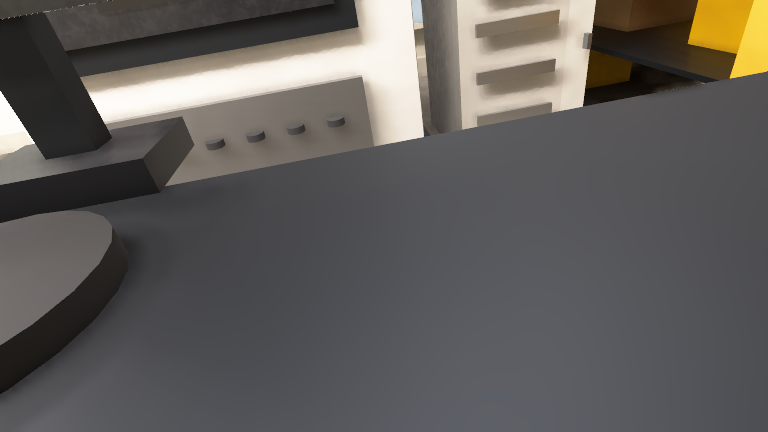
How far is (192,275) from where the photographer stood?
363 millimetres

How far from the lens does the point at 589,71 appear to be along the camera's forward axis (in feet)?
9.945

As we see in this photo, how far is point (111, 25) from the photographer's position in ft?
4.845

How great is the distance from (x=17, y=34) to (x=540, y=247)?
630 mm

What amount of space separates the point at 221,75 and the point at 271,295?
5.325 feet

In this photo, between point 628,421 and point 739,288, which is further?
point 739,288

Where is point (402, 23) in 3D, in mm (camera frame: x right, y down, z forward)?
(77, -806, 1673)

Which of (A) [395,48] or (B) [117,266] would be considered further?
(A) [395,48]

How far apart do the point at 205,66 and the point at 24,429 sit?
66.03 inches

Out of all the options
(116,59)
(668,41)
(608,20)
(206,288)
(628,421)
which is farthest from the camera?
(608,20)

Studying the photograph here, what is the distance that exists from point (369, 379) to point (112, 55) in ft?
5.969

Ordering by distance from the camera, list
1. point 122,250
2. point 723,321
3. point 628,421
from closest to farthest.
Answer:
point 628,421, point 723,321, point 122,250

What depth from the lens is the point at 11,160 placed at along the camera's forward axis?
1.891 ft

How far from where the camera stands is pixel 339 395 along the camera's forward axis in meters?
0.240

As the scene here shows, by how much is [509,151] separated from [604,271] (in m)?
0.221

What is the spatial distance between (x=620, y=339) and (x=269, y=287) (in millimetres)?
256

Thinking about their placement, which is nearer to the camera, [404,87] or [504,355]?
[504,355]

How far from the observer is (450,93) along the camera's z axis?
2.268m

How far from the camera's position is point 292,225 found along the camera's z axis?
41.0 cm

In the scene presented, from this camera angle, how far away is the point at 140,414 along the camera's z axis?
9.79 inches

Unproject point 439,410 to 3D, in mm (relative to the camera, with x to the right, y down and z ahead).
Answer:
(31, 108, 223)

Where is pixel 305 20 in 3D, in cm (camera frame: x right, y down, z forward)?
(-30.9, -77.0, 157.5)

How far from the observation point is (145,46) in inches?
60.96
